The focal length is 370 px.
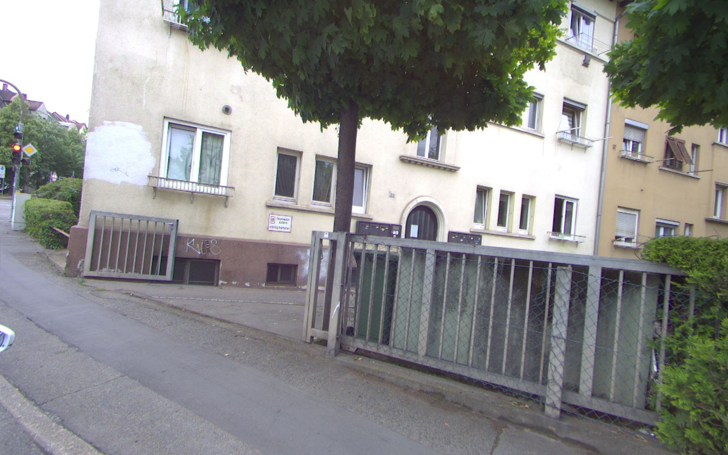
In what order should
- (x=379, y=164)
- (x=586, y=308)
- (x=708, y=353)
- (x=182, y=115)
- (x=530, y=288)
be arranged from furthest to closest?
(x=379, y=164) → (x=182, y=115) → (x=530, y=288) → (x=586, y=308) → (x=708, y=353)

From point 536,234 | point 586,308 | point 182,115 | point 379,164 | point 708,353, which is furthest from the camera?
point 536,234

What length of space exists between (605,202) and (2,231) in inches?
728

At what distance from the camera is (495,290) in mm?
3232

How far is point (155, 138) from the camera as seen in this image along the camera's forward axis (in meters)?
6.99

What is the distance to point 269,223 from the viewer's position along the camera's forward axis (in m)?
7.91

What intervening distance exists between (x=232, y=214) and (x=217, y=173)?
837 millimetres

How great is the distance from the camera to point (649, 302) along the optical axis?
2.71m

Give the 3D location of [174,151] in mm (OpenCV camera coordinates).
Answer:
(-3730, -1619, 7324)

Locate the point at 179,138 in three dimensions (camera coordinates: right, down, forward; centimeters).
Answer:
(-365, -188, 736)

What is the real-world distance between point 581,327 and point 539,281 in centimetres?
44

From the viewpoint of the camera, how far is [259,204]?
7.80 meters

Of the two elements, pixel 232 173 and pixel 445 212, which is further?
pixel 445 212

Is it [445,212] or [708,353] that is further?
[445,212]

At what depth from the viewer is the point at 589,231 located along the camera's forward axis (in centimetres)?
1227

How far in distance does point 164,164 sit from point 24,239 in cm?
556

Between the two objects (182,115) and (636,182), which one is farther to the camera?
(636,182)

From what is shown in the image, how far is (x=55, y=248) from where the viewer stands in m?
8.01

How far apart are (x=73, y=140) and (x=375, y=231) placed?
75699mm

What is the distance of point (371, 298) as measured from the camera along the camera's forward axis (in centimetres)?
859

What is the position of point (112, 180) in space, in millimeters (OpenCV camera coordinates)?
(-4542, -992, 6714)

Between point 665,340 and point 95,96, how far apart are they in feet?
27.9

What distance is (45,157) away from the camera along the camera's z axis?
179 feet
